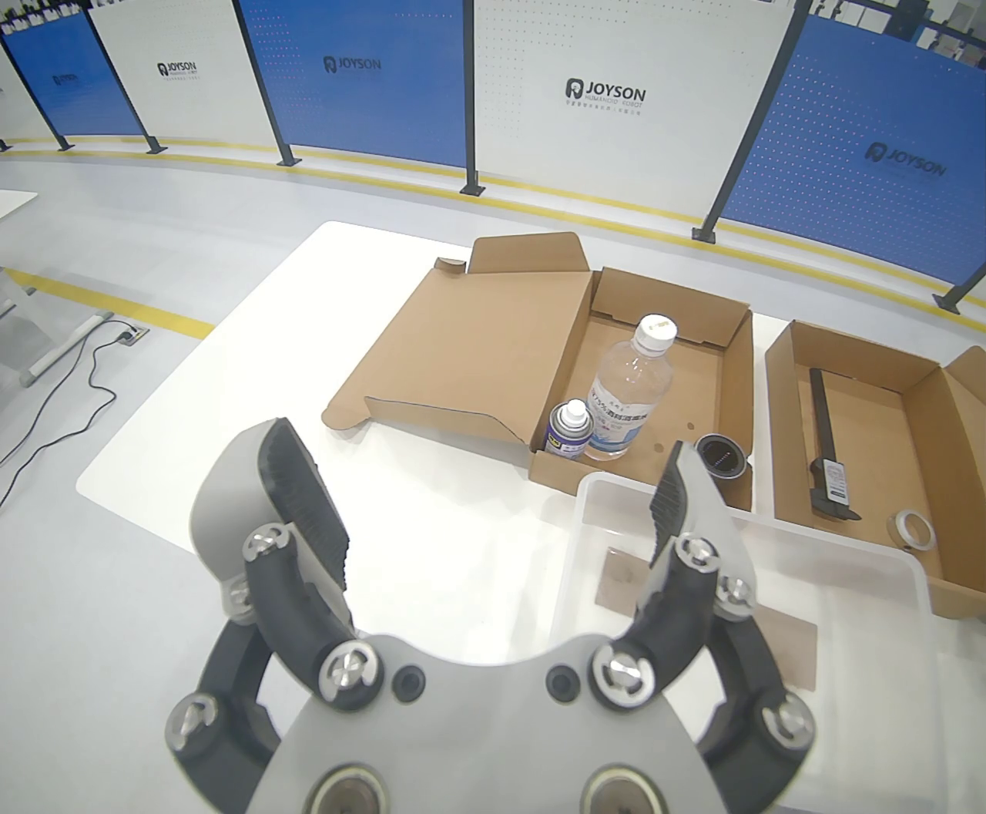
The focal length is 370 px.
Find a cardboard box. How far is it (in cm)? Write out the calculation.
Pixel: (481, 351)
Edges: (397, 315), (752, 412)
Apparent size = sqrt((752 - 397)^2 + (412 - 315)^2) = 368 px
True size ≈ 48.2 cm
Depth = focal length * true size / apparent size = 370 * 48.2 / 368 = 48.5 cm
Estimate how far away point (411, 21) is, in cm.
179.4
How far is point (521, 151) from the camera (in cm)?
215.3
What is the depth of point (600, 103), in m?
1.833
